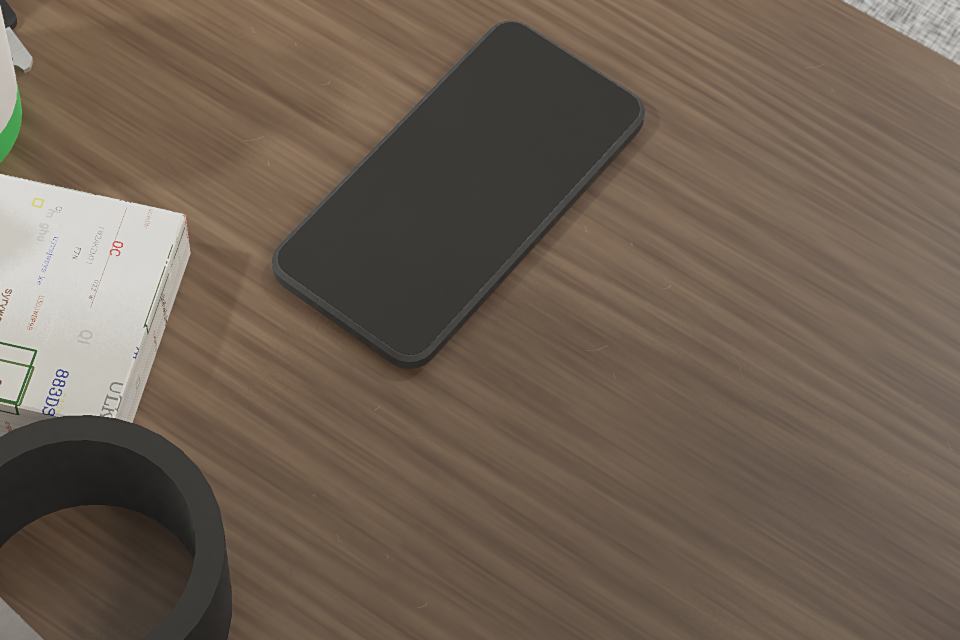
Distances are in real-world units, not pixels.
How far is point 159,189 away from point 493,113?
12.6 cm

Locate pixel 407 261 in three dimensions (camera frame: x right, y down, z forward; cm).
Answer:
(-2.6, -2.1, 86.3)

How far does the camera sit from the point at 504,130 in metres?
0.893

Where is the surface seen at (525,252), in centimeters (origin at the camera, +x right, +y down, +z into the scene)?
(1.6, -2.4, 87.1)

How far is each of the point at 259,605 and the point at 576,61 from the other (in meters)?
0.244

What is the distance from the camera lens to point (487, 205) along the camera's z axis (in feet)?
2.874

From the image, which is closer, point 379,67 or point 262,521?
point 262,521

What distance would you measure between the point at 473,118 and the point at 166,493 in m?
0.195

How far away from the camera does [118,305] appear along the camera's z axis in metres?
0.827

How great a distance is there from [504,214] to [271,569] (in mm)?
158

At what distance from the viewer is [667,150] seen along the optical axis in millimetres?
901

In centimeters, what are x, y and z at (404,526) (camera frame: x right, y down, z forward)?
(-2.6, 7.0, 82.0)

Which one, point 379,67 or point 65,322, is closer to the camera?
point 65,322

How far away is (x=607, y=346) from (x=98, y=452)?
187mm

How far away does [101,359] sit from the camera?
32.14 inches

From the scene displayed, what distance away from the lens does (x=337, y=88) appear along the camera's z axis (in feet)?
2.983

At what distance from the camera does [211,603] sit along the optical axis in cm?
75.4

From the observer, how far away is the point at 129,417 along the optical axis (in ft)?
2.718

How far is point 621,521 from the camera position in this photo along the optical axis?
82.4 centimetres

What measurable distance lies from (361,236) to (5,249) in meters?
0.125
